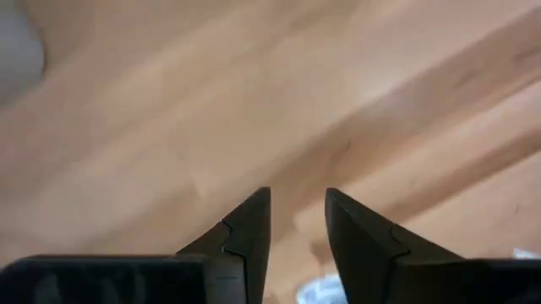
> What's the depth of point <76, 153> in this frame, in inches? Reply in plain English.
Measured from the camera, point <76, 153> is 7.4 in away.
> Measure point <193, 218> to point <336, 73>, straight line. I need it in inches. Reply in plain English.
The straight-line distance between point <193, 218> and point <336, 73> is 5.5 in.
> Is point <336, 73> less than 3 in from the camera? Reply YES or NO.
NO
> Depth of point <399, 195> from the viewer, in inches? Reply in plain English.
The estimated depth of point <399, 195> from the camera is 7.5 in.
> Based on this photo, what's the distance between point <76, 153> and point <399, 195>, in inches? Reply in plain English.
Measured point to point, point <76, 153> and point <399, 195> are 9.0 in apart.
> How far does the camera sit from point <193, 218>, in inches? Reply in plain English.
Point <193, 218> appears at a camera distance of 7.7 in.
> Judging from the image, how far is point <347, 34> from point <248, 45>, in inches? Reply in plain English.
The direct distance between point <347, 34> and point <248, 45> works out to 2.6 in.
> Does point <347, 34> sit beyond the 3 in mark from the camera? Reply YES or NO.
YES
